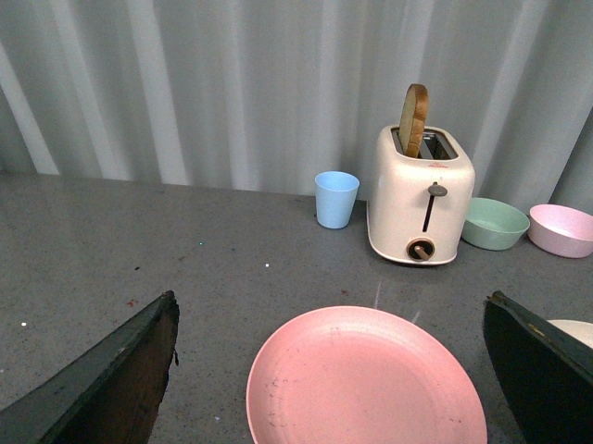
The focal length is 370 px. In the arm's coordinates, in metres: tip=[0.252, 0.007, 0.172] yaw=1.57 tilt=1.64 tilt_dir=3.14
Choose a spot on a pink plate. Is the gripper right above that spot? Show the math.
Pink plate: at (366, 383)
Where the gripper would land: below the image
Error right in the image ≈ 0.074 m
Error up in the image ≈ 0.198 m
Image right, in the arm's axes = (cos(yaw), sin(yaw)) = (cos(1.57), sin(1.57)) = (0.001, 1.000)
Image up, in the arm's axes = (-sin(yaw), cos(yaw)) = (-1.000, 0.001)
Move = error right × image right + error up × image up = 0.074 × (0.001, 1.000) + 0.198 × (-1.000, 0.001) = (-0.198, 0.074) m
Target = tip + move = (0.252, 0.007) + (-0.198, 0.074) = (0.054, 0.081) m
Distance to move = √((-0.198)² + 0.074²) = 0.211 m
Lined up (within 0.02 m)? 0.211 ≥ 0.02, so no
